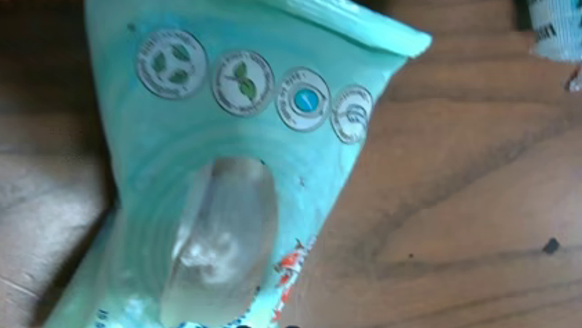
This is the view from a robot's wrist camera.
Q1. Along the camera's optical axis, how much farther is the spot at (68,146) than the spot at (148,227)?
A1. Just about 2.2 centimeters.

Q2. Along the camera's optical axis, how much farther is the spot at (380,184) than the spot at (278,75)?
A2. Just about 5.5 centimeters.

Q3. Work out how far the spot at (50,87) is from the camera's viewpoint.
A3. The camera is 11.0 centimeters from the spot at (50,87).

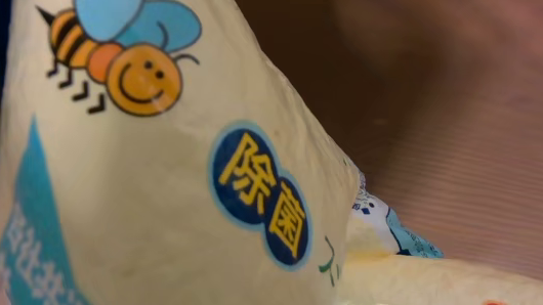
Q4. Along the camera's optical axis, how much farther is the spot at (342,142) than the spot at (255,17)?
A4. Just about 3.3 centimeters.

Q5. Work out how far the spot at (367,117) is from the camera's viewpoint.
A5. The camera is 17.1 centimeters from the spot at (367,117).

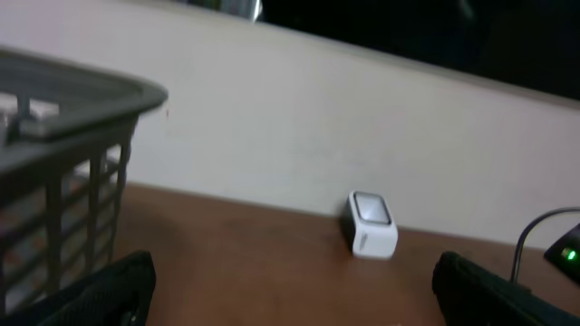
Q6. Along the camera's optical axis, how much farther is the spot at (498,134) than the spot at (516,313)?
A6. Just about 60.1 centimeters.

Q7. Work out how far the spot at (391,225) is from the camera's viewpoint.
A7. The camera is 57.3 centimeters from the spot at (391,225).

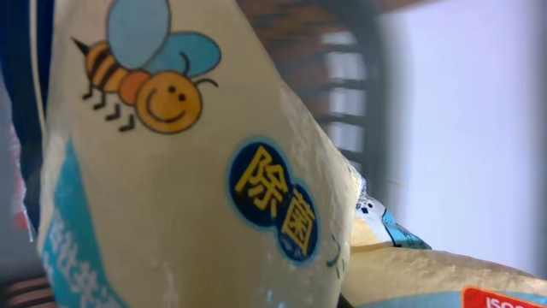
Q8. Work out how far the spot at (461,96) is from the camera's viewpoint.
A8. The camera is 47.4 centimeters from the spot at (461,96).

